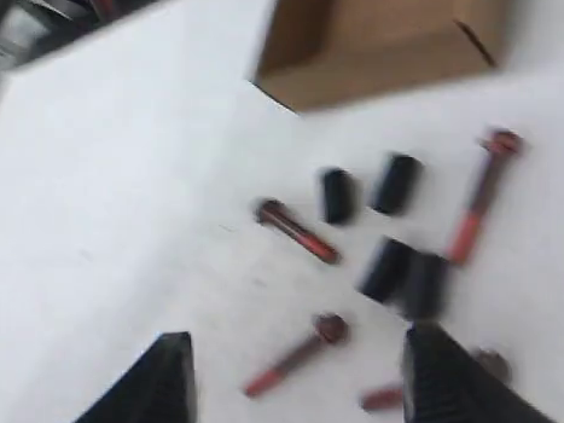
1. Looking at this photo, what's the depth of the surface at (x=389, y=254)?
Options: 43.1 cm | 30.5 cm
30.5 cm
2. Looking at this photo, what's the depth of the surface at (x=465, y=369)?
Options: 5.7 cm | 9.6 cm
9.6 cm
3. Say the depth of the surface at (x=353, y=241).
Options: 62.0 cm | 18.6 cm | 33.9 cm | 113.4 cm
33.9 cm
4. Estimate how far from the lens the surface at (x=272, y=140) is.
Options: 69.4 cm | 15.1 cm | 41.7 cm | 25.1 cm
41.7 cm
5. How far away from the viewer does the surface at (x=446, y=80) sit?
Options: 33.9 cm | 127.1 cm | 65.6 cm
33.9 cm
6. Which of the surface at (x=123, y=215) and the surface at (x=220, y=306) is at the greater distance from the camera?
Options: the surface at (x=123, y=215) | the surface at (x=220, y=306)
the surface at (x=123, y=215)
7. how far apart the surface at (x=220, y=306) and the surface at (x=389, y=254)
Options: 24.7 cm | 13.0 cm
13.0 cm
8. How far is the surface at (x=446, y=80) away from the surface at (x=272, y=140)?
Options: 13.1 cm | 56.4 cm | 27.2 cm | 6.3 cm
13.1 cm
